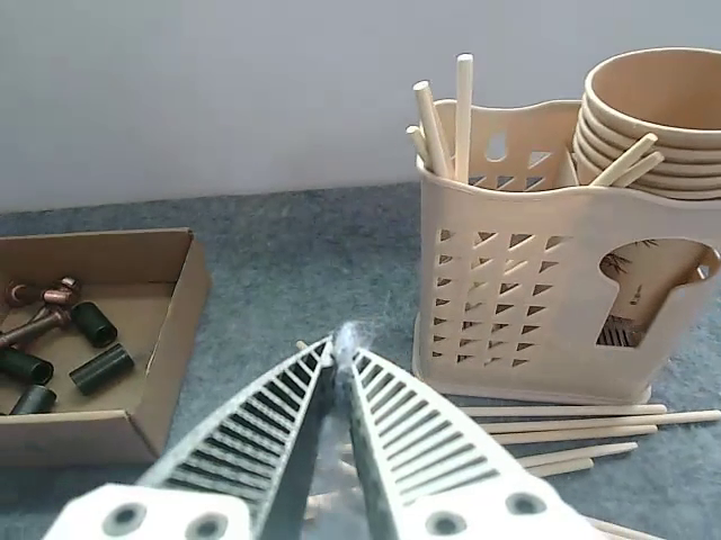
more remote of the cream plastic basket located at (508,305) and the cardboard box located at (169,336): the cardboard box
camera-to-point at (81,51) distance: 39.6 centimetres
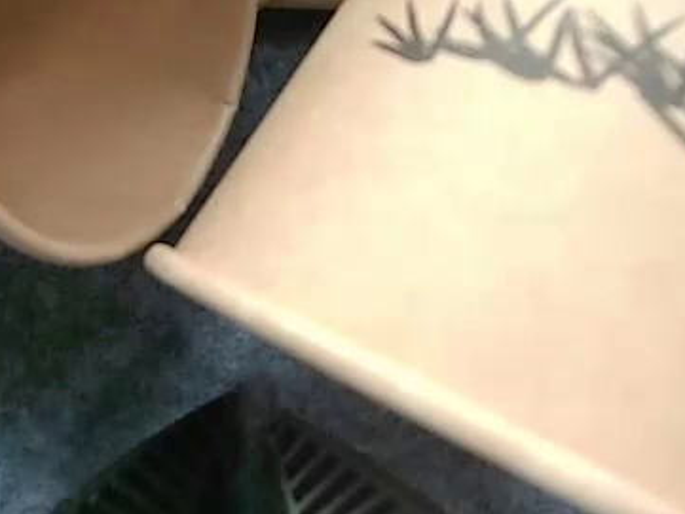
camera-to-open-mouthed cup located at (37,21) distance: 12.4 centimetres
